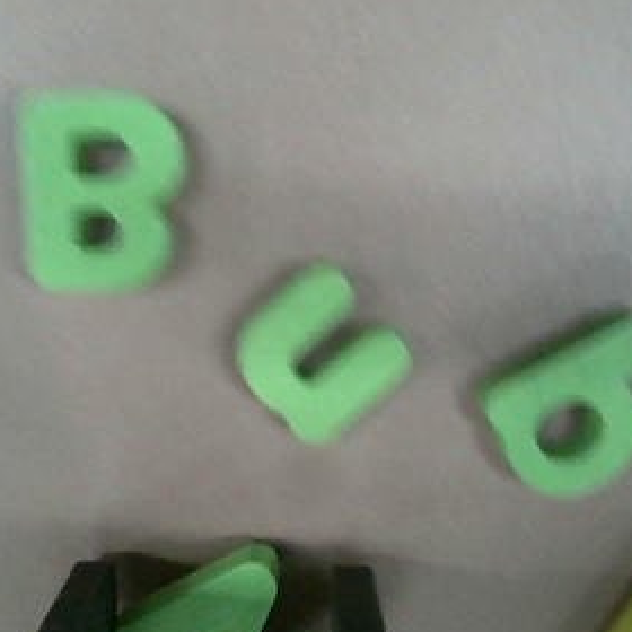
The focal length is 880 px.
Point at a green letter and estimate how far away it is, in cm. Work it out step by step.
Pixel: (100, 235)
Edges: (102, 93), (102, 292)
Size in the image = 292 - 93 = 199 px
Physical size ≈ 3.1 cm
Depth = focal length × physical size / size in the image = 880 × 3.1 / 199 = 13.7 cm
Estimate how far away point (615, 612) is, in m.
0.163
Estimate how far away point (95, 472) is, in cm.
15.6
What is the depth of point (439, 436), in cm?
15.6
